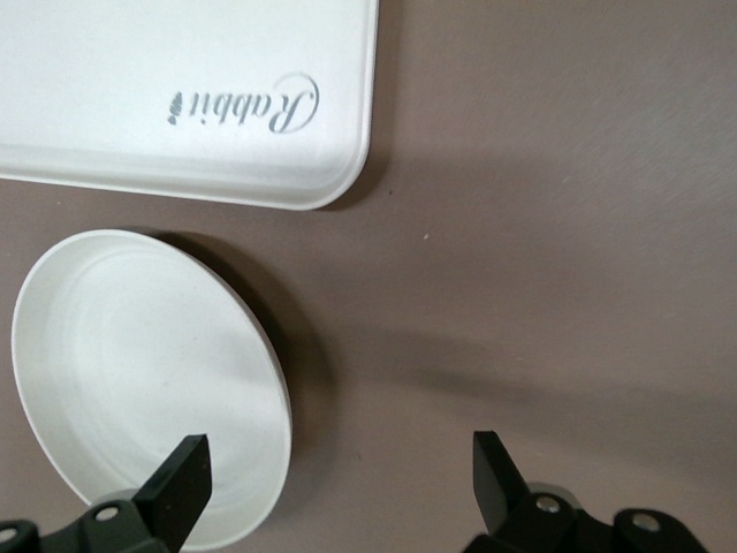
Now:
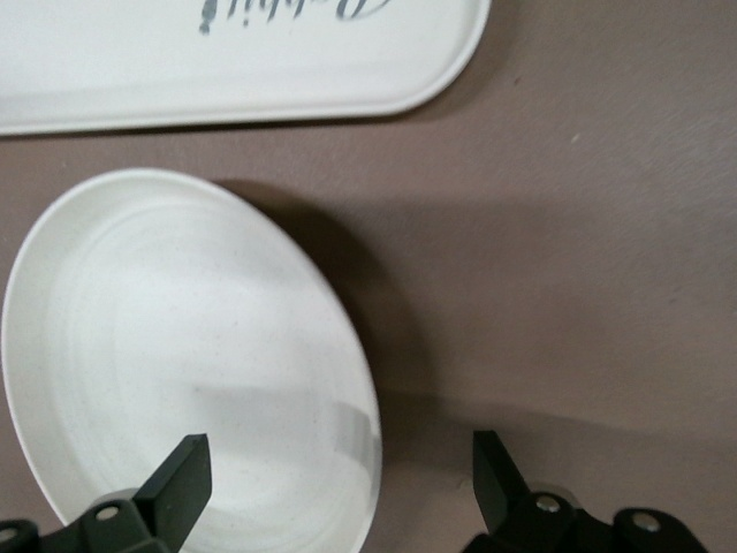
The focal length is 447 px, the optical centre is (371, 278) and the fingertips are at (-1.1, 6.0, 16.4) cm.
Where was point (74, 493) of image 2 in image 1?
[71, 456]
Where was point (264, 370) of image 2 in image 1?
[215, 373]
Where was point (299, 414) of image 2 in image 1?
[241, 405]
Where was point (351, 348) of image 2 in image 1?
[276, 362]
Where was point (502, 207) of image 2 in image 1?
[380, 275]
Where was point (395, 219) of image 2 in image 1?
[308, 275]
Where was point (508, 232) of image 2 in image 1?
[383, 291]
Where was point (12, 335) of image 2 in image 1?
[20, 337]
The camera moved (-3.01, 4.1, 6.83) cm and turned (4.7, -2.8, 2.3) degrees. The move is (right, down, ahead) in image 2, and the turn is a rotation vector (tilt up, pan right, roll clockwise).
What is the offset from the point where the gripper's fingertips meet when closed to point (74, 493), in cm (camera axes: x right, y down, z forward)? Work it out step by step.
Same point in image 1: (71, 456)
Lens distortion: small, but the shift is too small to rely on once the turn is undone
Depth by eye: about 23.3 cm
Right of the camera: about -15.7 cm
Down from the camera: about 11.4 cm
Offset = (right, down, depth) - fingertips = (-15.7, 11.4, 23.3) - (-1.1, 6.0, 16.4) = (-14.6, 5.4, 6.9) cm
If I closed now, would that point be between the fingertips? no
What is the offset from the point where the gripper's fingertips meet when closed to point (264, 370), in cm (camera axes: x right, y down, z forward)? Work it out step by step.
Same point in image 1: (215, 373)
Lens distortion: small
Corrected for the turn = (215, 373) rotated by (-4.7, 2.8, -2.3) degrees = (241, 416)
Shift in y = 416 - 370 = 46 px
Pixels from centre = 416 - 278 = 138 px
Depth = (focal length * move down - pixels from centre * move ahead) / shift = (447 * 4.1 - 138 * 6.83) / 46 = (1832.7 - 942.54) / 46 = 890.16 / 46 = 19.4 cm
Right of the camera = (x - centre x) * depth / focal length = (264 - 371) * 19.4 / 447 = -4.6 cm
Down from the camera = (y - centre y) * depth / focal length = (370 - 278) * 19.4 / 447 = 4.0 cm
Offset = (right, down, depth) - fingertips = (-4.6, 4.0, 19.4) - (-1.1, 6.0, 16.4) = (-3.5, -2.0, 3.0) cm
If I closed now, would that point be between the fingertips? no
